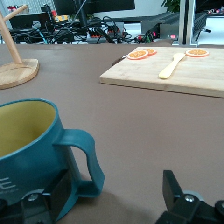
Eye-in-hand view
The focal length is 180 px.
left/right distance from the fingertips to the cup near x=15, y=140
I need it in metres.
The lateral move that lines the hand up with the cup near x=15, y=140 is 0.108 m left.
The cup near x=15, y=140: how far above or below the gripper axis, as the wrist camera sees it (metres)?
From the hand camera's perspective, the cup near x=15, y=140 is offset from the gripper centerline by 0.032 m up.
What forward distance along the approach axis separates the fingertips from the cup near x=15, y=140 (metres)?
Along where the gripper points, the separation between its tips and the cup near x=15, y=140 is 0.027 m.
